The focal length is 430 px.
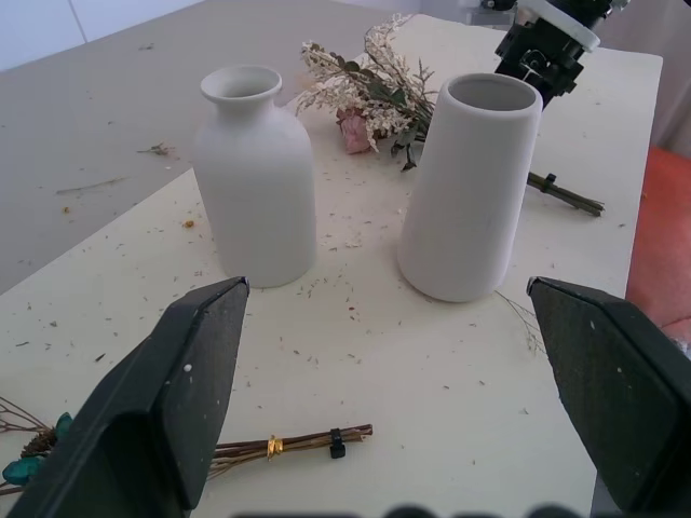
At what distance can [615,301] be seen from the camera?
77mm

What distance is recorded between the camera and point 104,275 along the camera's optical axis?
12.27 inches

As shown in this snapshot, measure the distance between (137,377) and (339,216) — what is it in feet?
1.004

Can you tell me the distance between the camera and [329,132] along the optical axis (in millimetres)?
462

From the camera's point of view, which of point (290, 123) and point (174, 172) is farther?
point (174, 172)

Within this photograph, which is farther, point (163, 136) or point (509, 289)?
point (163, 136)

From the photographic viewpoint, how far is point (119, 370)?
2.56 inches

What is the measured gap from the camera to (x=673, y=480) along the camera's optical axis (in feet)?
0.207

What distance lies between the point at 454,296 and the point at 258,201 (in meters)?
0.142

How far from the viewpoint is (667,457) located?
0.201 feet

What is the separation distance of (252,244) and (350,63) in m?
0.236

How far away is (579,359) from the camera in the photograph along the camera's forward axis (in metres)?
0.082

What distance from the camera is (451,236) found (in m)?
0.259

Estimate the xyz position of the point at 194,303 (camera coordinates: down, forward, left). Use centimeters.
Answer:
(0.8, 8.0, 2.8)

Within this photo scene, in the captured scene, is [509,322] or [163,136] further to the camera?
[163,136]

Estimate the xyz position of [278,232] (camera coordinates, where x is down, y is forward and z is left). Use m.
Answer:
(-0.018, 0.274, 0.043)

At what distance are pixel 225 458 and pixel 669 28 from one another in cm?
135.9

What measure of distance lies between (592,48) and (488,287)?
19.4 centimetres

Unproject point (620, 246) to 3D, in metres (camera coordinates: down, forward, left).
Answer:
(-0.012, 0.340, -0.222)

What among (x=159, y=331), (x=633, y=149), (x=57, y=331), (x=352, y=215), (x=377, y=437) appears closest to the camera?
(x=159, y=331)

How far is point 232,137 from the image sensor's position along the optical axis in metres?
0.234

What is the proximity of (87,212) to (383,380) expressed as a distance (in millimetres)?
290

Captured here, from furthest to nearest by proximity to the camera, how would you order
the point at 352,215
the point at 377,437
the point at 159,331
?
the point at 352,215, the point at 377,437, the point at 159,331
